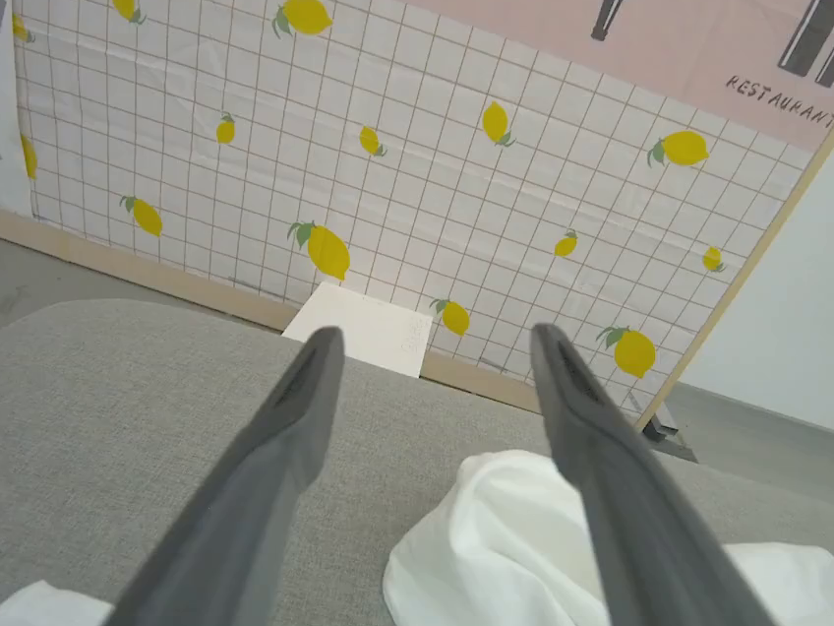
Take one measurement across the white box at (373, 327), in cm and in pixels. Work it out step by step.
Real size ≈ 22.2 cm
Endpoints: (303, 305), (427, 345)
Apparent size = √((427 - 303)² + (345 - 305)²) = 130 px
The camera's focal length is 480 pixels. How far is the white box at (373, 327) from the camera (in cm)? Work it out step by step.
Distance = focal length × real size / apparent size = 480 × 22.2 / 130 = 82.0 cm
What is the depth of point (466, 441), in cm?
32.5
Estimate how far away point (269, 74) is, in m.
0.722
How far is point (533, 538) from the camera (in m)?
0.216
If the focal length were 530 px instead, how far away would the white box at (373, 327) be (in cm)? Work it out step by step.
Distance = focal length × real size / apparent size = 530 × 22.2 / 130 = 90.5 cm
